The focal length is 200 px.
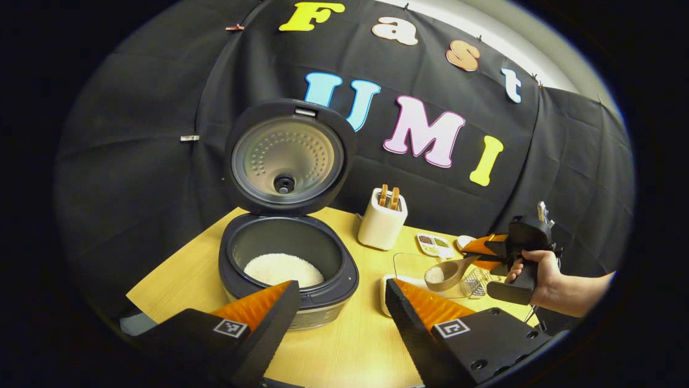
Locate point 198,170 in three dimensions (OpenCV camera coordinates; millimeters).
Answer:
(-709, -129, 748)

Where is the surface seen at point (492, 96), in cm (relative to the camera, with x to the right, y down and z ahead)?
(80.6, -60.1, 69.3)

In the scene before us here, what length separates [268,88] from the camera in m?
0.71

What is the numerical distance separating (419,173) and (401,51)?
2.260ft

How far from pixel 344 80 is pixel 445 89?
479mm

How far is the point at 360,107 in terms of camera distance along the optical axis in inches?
30.07

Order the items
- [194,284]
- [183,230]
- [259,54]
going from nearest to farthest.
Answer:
[194,284] < [259,54] < [183,230]

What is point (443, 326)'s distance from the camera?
6.3 centimetres

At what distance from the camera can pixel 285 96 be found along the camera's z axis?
0.74 m

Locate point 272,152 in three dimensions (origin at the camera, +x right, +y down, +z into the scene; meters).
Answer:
(-0.125, -0.083, 0.318)

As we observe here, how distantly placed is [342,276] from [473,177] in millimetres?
922

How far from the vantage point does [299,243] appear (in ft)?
1.34

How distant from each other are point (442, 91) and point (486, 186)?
61.9 cm

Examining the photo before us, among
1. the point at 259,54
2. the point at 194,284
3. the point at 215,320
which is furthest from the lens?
the point at 259,54

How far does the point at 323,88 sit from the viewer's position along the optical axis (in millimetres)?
733

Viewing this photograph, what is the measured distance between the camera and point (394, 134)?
0.80 metres

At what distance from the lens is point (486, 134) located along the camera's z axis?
77.5cm

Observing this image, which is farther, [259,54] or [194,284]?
[259,54]

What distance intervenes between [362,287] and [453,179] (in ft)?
2.43

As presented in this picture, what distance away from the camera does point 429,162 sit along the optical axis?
0.84m

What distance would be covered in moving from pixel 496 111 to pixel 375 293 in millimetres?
1132

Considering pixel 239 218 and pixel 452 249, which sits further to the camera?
pixel 452 249

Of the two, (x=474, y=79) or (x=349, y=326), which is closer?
(x=349, y=326)
